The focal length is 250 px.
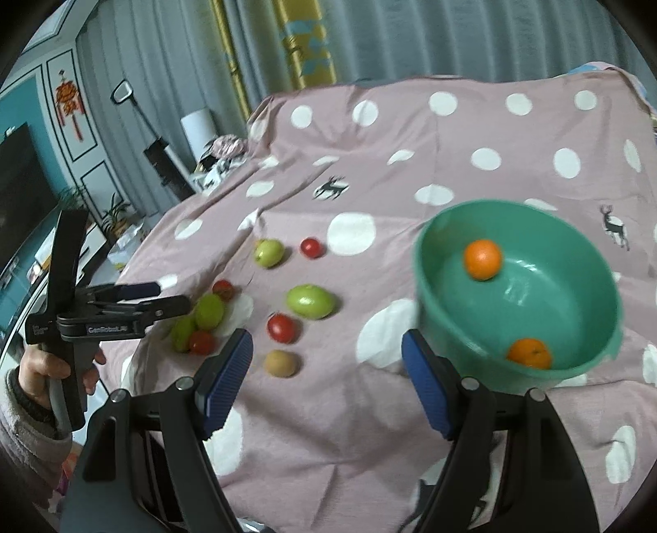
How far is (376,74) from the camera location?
78.1 cm

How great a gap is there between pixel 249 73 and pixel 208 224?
34.36 inches

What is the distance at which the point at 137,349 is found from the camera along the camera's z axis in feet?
0.754

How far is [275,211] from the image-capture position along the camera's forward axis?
0.407 meters

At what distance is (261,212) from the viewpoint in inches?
16.26

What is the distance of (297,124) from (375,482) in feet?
2.555

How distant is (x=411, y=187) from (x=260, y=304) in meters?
0.331

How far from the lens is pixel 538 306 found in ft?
0.660

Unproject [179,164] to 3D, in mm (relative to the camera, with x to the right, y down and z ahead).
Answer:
(-916, -633, 1237)

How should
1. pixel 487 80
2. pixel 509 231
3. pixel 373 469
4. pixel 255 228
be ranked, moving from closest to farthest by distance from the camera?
pixel 373 469, pixel 509 231, pixel 255 228, pixel 487 80

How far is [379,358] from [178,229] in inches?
20.22

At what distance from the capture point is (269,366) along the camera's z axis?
0.692 ft

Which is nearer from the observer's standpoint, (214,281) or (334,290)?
(334,290)

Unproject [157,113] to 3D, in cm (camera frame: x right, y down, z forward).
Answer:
(-116.9, -104.3, 115.2)

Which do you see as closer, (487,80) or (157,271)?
(157,271)

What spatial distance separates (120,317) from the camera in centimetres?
13.4

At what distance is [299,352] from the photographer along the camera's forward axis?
23.5 centimetres
